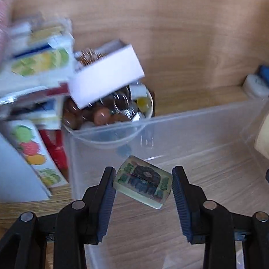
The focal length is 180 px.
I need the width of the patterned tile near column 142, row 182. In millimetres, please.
around 36 mm
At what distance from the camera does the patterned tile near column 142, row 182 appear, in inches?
around 4 in
